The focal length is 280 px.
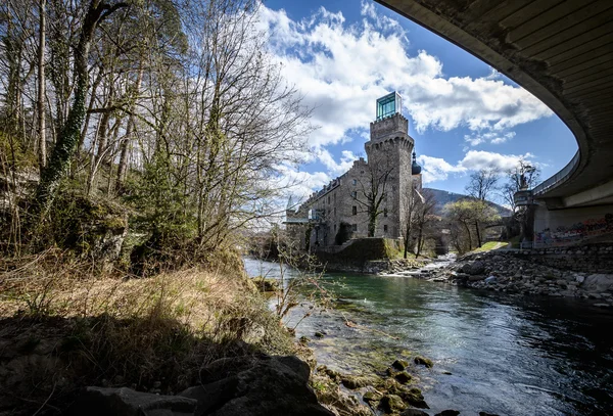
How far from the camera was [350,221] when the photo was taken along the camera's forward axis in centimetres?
4038

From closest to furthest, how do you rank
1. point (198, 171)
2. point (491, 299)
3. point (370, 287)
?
point (198, 171) < point (491, 299) < point (370, 287)

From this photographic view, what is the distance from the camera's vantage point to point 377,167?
129ft

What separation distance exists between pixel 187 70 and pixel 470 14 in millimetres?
5929

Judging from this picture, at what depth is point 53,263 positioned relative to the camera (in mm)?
3896

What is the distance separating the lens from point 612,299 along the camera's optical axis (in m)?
11.7

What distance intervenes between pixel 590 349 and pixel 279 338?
7.29 meters

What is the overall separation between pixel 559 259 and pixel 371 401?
73.4 ft

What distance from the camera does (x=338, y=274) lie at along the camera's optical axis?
25.5 metres

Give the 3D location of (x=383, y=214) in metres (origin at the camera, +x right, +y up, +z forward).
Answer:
(10.44, -0.83, 37.56)

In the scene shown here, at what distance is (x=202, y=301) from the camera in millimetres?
4340

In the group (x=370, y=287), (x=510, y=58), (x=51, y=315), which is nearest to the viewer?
(x=51, y=315)

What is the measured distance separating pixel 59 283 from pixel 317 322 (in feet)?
20.8

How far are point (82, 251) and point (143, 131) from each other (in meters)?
3.18

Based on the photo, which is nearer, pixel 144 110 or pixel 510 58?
pixel 510 58

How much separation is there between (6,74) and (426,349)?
1126 centimetres

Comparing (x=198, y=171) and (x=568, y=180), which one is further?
(x=568, y=180)

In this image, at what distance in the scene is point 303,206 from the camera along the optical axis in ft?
27.0

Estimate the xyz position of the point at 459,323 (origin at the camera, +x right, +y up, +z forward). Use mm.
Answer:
(4682, -3539, 8508)

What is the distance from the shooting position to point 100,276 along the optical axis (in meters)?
4.21

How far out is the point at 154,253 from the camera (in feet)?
19.2

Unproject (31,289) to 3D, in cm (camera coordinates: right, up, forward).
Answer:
(-317, -94, 320)
